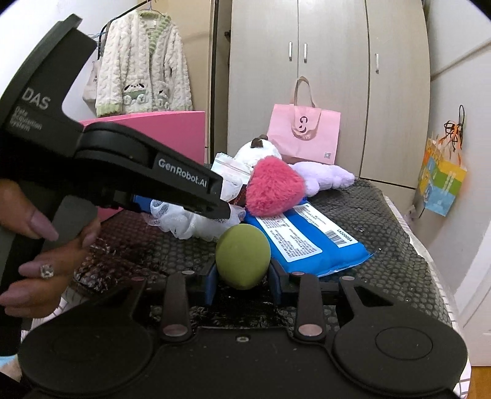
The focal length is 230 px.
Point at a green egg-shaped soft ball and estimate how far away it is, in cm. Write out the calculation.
Location: (242, 255)
Edges: (215, 256), (270, 256)
Span in the image = 270 - 215 = 55 px
Physical span ≈ 3.0 cm
Depth = focal length · physical span / span in the image = 230 · 3.0 / 55 = 12.5 cm
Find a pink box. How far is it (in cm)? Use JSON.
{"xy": [181, 130], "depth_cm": 34.7}
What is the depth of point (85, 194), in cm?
10.5
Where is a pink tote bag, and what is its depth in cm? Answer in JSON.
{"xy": [304, 133], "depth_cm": 92.8}
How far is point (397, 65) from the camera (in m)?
0.734
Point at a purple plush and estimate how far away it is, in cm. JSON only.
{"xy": [319, 176], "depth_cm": 31.3}
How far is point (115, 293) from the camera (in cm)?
7.4
